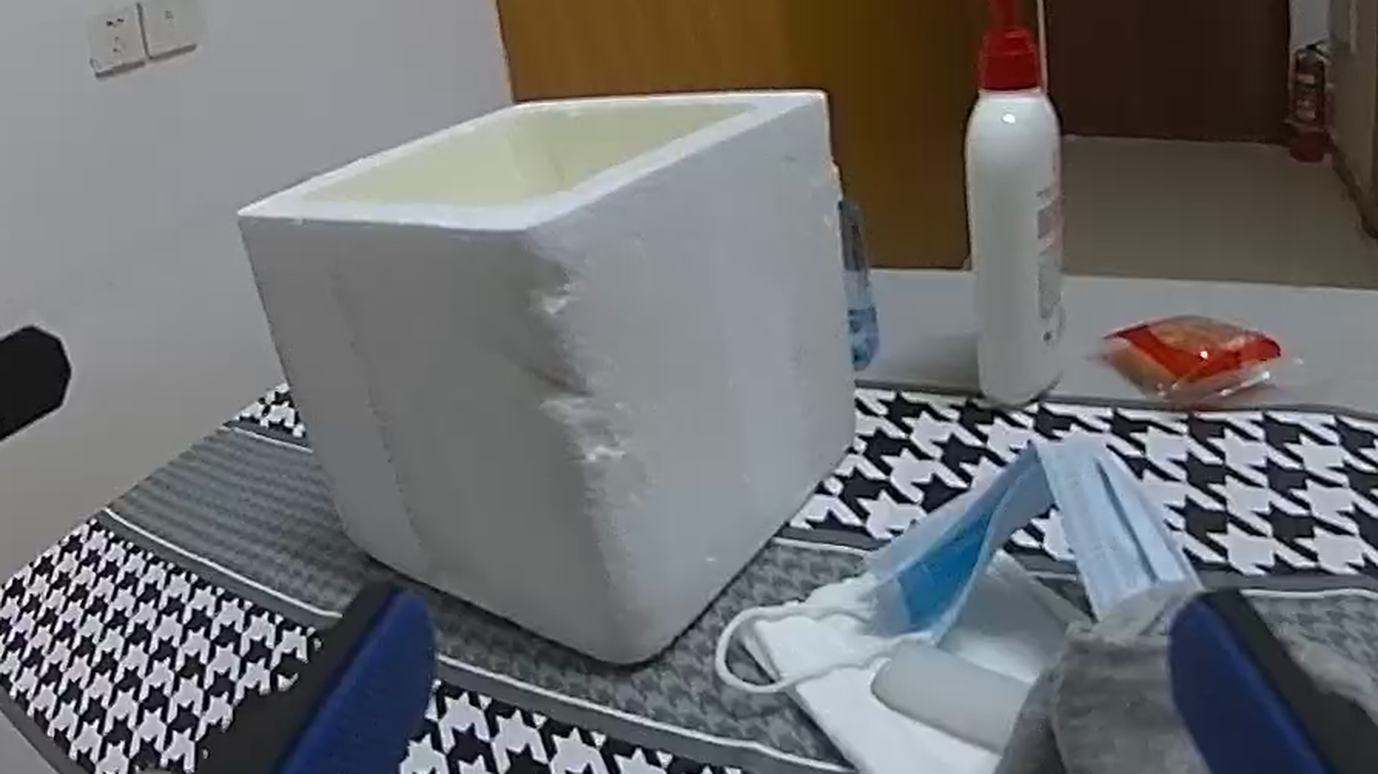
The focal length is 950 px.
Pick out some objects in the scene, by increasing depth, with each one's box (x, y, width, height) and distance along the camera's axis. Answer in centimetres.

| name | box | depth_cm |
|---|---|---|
| white styrofoam box | [240, 93, 614, 568] | 26.1 |
| blue face mask | [715, 441, 480, 251] | 30.0 |
| red plastic bag | [1104, 316, 178, 90] | 41.9 |
| gray cloth | [109, 429, 756, 337] | 43.3 |
| red fire extinguisher | [1289, 42, 41, 121] | 321.6 |

